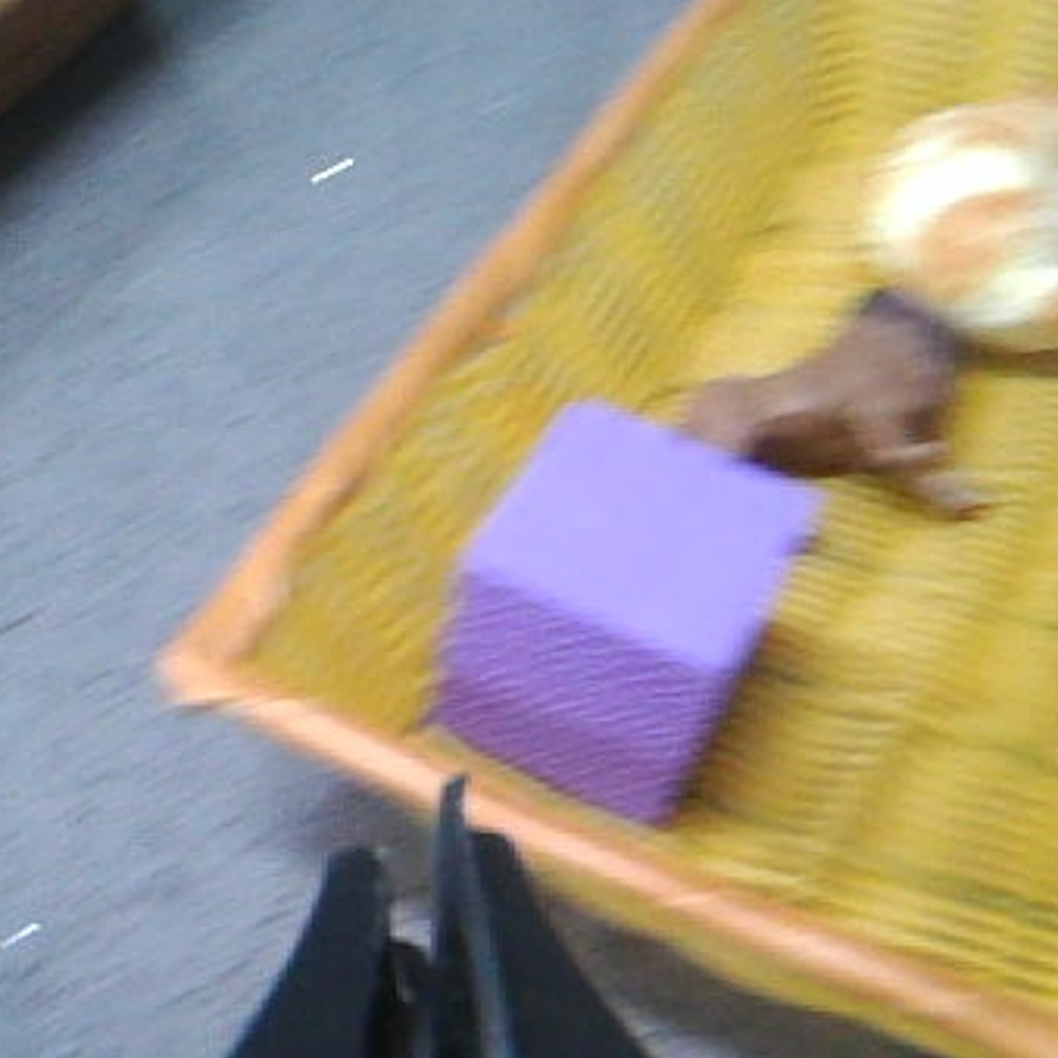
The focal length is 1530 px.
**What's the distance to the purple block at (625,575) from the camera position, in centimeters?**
It's 32.3 centimeters away.

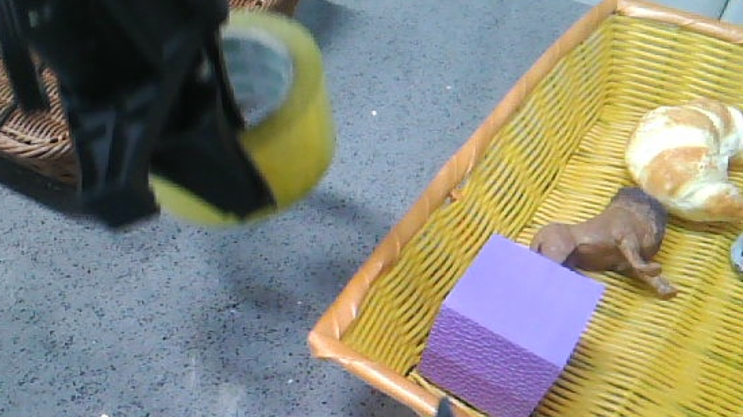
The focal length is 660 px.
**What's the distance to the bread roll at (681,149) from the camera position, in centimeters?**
It's 41.5 centimeters away.

